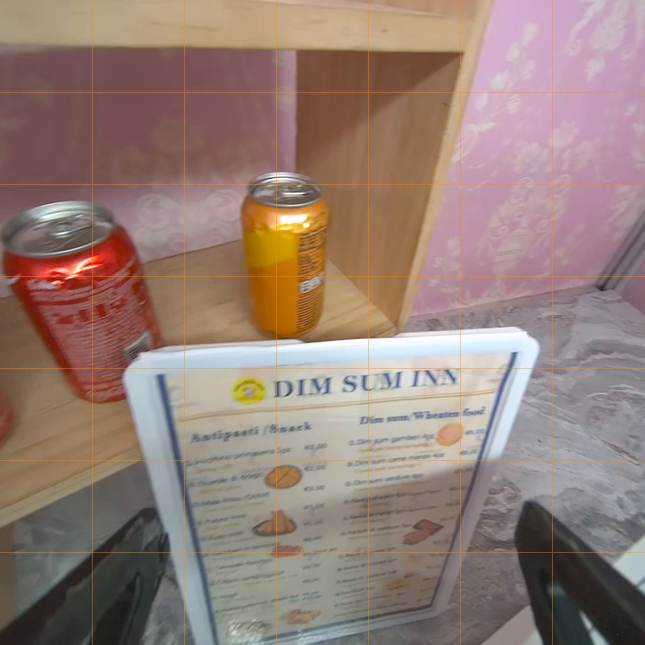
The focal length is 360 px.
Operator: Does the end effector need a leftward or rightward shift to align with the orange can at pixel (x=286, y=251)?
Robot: left
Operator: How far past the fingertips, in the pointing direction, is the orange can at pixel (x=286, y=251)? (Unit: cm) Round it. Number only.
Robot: 18
